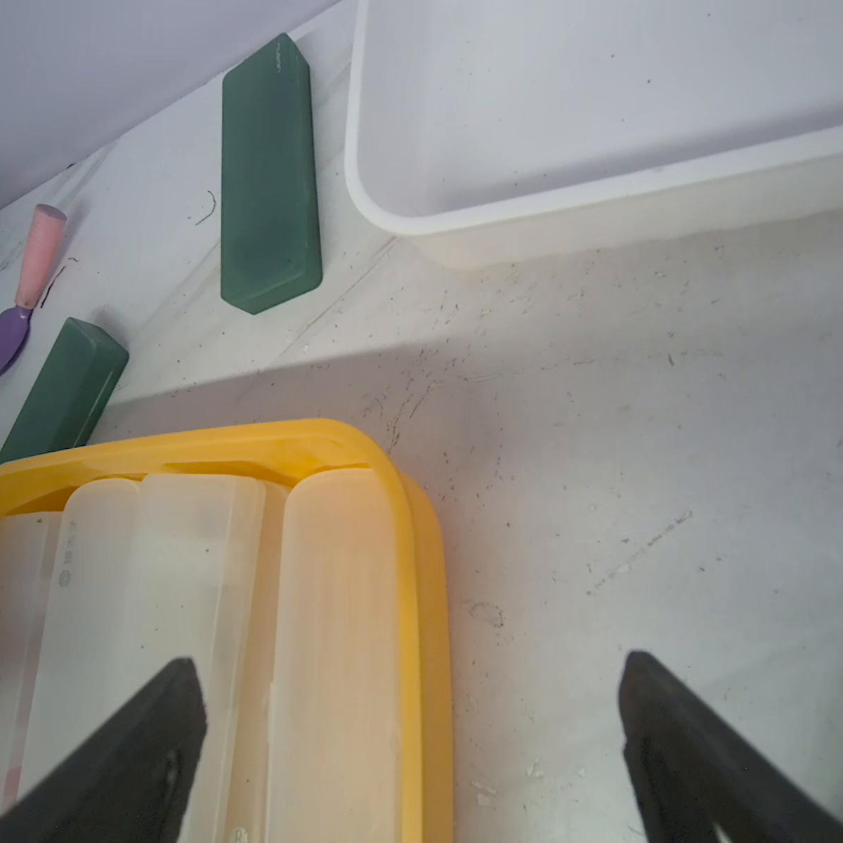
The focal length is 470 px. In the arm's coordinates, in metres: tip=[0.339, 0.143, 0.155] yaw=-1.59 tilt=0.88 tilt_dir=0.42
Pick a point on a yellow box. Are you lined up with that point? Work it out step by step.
Yellow box: pixel (282, 452)
Spot straight below the gripper: (545, 622)
Error right in the image ≈ -0.108 m
Error up in the image ≈ 0.072 m
Image right, in the arm's axes = (cos(yaw), sin(yaw)) = (cos(-1.59), sin(-1.59)) = (-0.019, -1.000)
Image up, in the arm's axes = (-sin(yaw), cos(yaw)) = (1.000, -0.019)
Move = error right × image right + error up × image up = -0.108 × (-0.019, -1.000) + 0.072 × (1.000, -0.019) = (0.074, 0.107) m
Goal = tip + move = (0.339, 0.143) + (0.074, 0.107) = (0.413, 0.250) m
Distance to move = √(0.074² + 0.107²) = 0.130 m
Lined up (within 0.02 m)? 0.130 ≥ 0.02, so no
